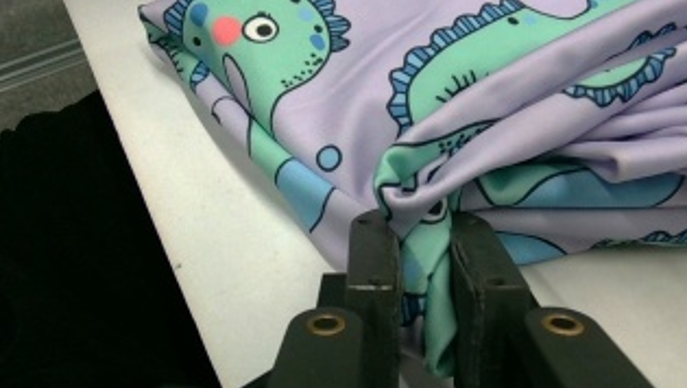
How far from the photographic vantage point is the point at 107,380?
0.672 ft

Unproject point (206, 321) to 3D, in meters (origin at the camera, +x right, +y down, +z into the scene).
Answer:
(-0.035, 0.032, 0.121)

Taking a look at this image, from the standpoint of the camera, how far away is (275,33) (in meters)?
0.124

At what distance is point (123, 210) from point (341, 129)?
0.203 metres

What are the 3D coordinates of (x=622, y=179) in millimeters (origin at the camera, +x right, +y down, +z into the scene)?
(53, -3, 86)

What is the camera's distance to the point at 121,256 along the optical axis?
247 millimetres

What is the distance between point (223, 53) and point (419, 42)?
0.155 ft

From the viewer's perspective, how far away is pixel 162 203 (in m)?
0.138

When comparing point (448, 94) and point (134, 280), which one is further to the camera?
point (134, 280)

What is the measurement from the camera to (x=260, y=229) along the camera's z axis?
0.131m

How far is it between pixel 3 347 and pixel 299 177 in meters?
0.185

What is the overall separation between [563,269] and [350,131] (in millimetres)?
58

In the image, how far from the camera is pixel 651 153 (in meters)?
0.085

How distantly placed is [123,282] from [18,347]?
4.9 centimetres

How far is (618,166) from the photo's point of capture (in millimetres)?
86

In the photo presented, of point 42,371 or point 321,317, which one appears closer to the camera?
point 321,317

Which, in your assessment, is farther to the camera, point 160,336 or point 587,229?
point 160,336

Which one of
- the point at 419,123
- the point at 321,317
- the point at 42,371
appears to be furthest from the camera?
the point at 42,371

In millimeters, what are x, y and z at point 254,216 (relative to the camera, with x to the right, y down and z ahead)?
(-25, 6, 133)

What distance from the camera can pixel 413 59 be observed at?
0.117 meters

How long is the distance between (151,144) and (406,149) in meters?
0.093

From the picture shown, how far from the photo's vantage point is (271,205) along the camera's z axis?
0.432 feet

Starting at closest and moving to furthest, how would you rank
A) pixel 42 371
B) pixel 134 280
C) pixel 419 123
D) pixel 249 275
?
pixel 419 123, pixel 249 275, pixel 42 371, pixel 134 280
